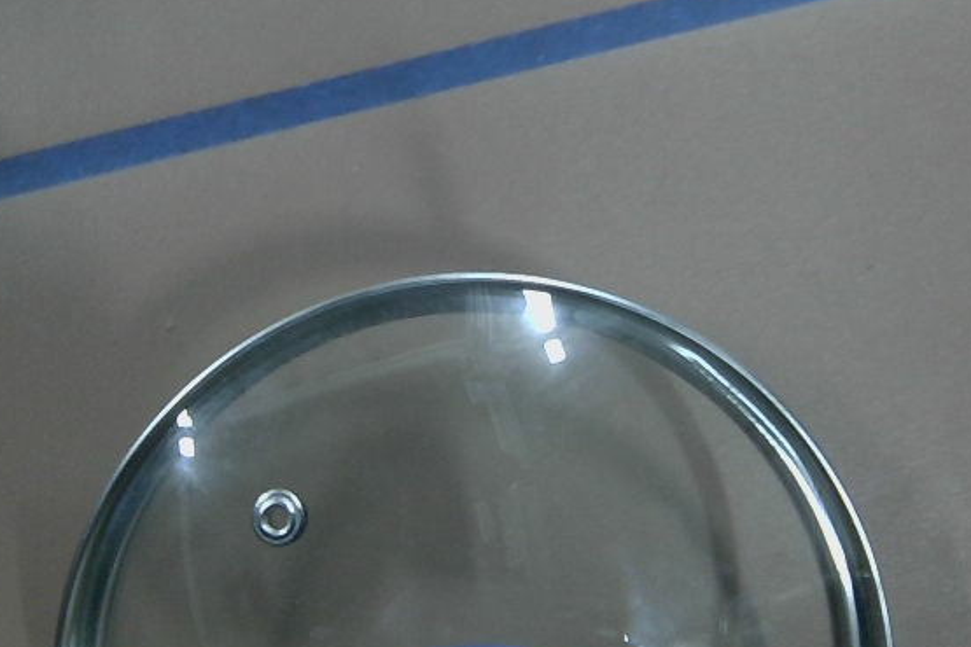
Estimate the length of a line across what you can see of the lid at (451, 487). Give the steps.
Real span ≈ 17.0 cm
Opposite edges: (109, 487), (840, 487)
Apparent span = 840 - 109 = 731 px
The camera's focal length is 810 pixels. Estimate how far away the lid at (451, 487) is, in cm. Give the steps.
Distance = focal length · real span / apparent span = 810 · 17.0 / 731 = 18.8 cm
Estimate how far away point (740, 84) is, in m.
0.204
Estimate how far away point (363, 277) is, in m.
0.204
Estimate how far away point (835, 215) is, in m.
0.204
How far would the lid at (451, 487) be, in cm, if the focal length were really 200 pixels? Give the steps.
Distance = focal length · real span / apparent span = 200 · 17.0 / 731 = 4.7 cm
